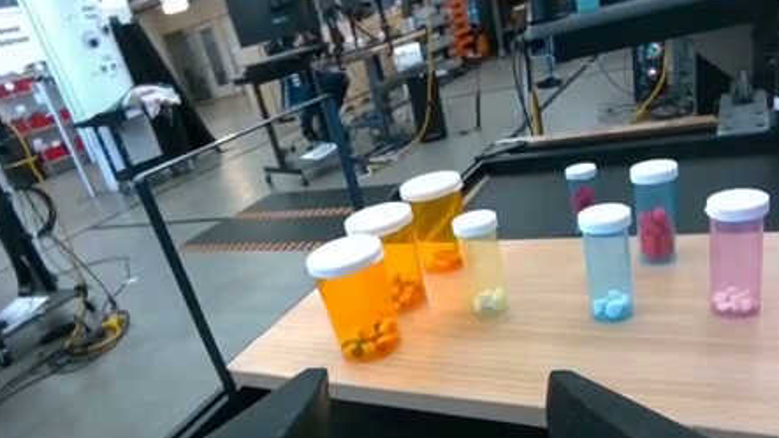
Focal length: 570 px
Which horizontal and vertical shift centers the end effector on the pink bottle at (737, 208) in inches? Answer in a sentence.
The planar move that aligns the end effector with the pink bottle at (737, 208) is 6.1 inches right and 0.1 inches up.
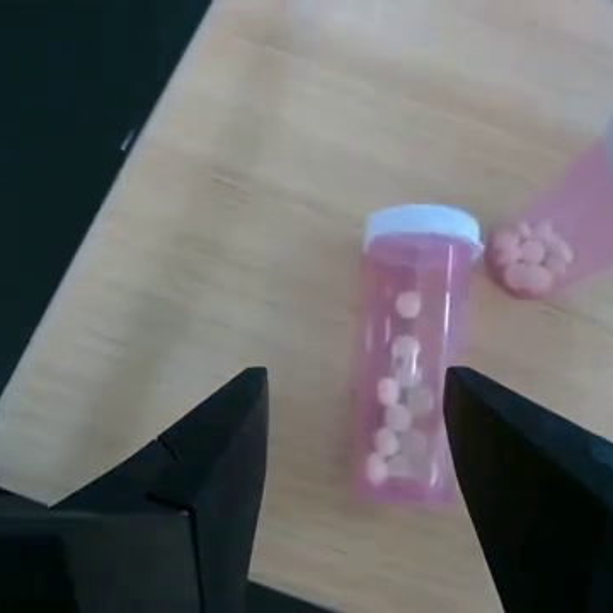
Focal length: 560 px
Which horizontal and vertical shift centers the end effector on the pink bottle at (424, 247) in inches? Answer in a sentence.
The planar move that aligns the end effector with the pink bottle at (424, 247) is 0.6 inches right and 0.8 inches up.
